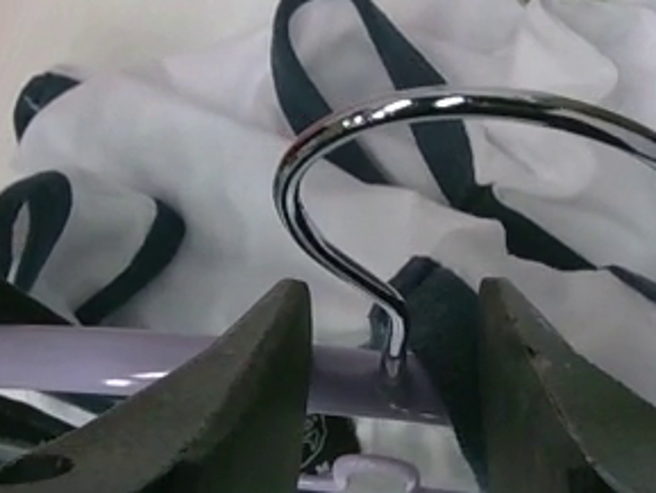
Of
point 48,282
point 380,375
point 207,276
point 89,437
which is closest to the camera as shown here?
point 89,437

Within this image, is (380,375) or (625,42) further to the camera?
(625,42)

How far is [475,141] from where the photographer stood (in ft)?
0.836

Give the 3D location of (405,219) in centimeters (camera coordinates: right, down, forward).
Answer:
(2.1, -0.7, 23.8)

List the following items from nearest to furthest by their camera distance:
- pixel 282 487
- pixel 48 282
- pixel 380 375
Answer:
pixel 282 487, pixel 380 375, pixel 48 282

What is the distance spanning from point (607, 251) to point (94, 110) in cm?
18.0

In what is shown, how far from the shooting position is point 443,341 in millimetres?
150

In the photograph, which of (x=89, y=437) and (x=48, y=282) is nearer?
(x=89, y=437)

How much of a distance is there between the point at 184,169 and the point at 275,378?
190mm

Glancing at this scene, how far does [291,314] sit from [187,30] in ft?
0.903

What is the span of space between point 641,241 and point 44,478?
0.658 ft

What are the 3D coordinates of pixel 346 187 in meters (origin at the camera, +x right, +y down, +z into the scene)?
(0.006, -0.017, 0.256)

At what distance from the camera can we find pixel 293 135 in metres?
0.290

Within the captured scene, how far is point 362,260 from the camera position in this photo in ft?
0.792

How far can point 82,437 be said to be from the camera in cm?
8.9

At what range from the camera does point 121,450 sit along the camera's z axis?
3.30 inches

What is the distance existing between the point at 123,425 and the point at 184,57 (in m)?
0.261

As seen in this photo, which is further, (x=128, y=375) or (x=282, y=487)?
(x=128, y=375)

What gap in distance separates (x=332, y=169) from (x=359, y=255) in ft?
0.121

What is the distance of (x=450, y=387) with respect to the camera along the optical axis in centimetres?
14.7

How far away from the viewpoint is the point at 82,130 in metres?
0.314

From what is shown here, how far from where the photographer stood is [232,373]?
105 millimetres

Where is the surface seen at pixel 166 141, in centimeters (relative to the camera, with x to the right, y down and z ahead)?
(-5.2, -3.4, 29.6)
